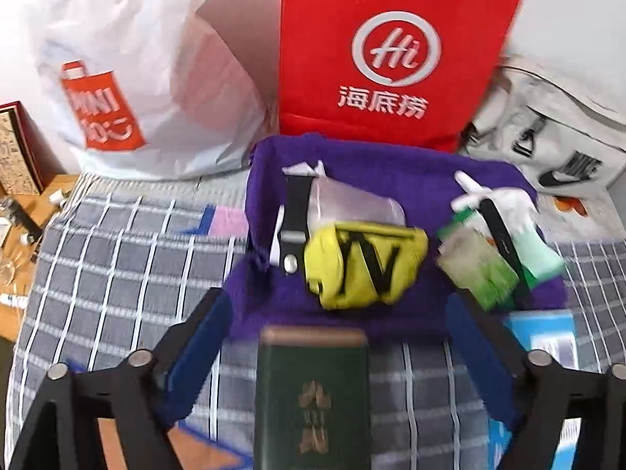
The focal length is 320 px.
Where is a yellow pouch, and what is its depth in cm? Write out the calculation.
Pixel: (357, 264)
Endpoints: (365, 222), (365, 306)
Apparent span = 306 - 222 = 84 px
Actual span ≈ 7.5 cm
Distance from the camera = focal length * actual span / apparent span = 320 * 7.5 / 84 = 28.6 cm
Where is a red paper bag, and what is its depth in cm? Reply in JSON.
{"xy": [395, 22], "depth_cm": 25.7}
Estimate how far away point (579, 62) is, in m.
0.389
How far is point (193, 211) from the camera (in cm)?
31.9
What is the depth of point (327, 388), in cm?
19.1
